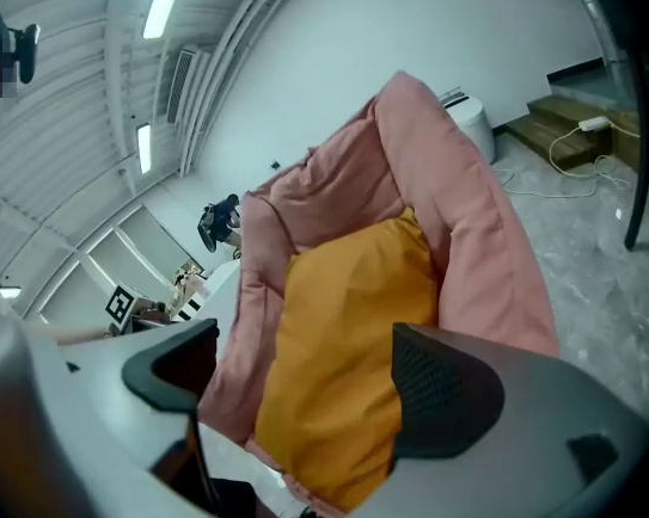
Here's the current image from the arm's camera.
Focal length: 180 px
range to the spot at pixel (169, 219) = 123.1 inches
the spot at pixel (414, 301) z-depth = 10.6 inches
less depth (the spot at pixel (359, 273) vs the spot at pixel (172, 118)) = the spot at pixel (359, 273)
